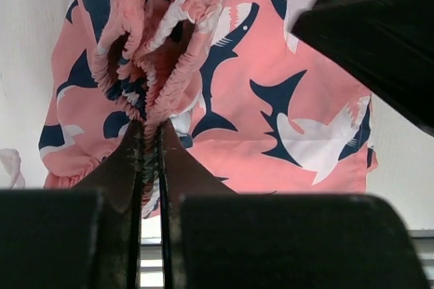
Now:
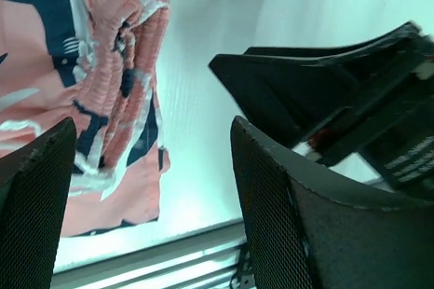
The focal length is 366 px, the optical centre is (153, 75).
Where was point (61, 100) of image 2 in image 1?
hidden
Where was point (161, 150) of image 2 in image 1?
[370, 150]
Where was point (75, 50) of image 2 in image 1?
hidden
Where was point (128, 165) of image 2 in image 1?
[340, 158]
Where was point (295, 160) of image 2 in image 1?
on the gripper
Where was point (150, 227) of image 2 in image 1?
hidden
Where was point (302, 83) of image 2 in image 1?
out of view
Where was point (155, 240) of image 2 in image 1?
hidden
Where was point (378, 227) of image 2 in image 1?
on the gripper
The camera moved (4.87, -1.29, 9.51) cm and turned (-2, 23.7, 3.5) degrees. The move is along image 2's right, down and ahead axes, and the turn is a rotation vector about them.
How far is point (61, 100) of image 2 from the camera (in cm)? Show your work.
Same point in image 1: hidden, so can't triangulate
Estimated depth ≈ 26.0 cm
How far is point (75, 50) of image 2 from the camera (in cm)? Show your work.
Same point in image 1: hidden, so can't triangulate
Estimated depth ≈ 25.7 cm
